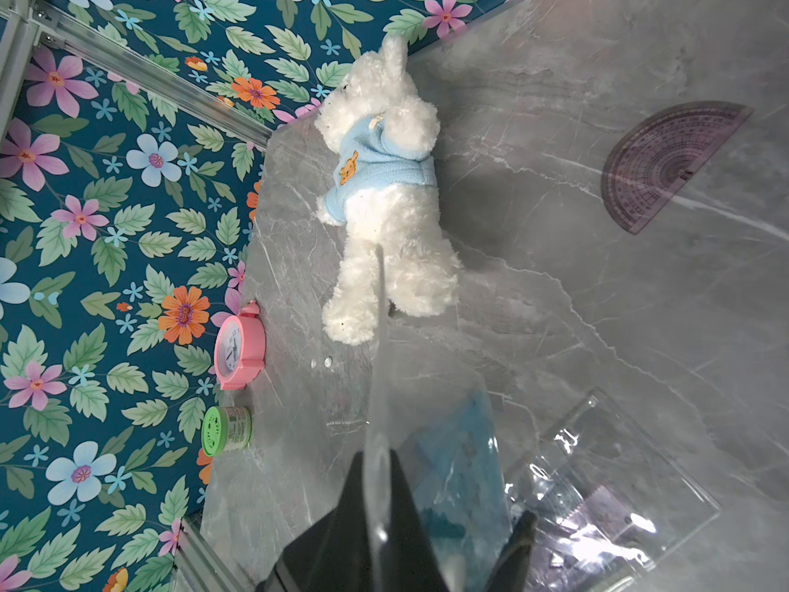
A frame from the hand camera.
I'm curious how wide the purple ruler near (666, 149) is. [millimetres]
That'd be about 54 millimeters.

what is distance of the purple ruler near (666, 149) to the camera
[millimetres]
The purple ruler near (666, 149) sits about 266 millimeters away.

Range to the white teddy bear near (388, 190)? [millimetres]
Close to 341 millimeters.

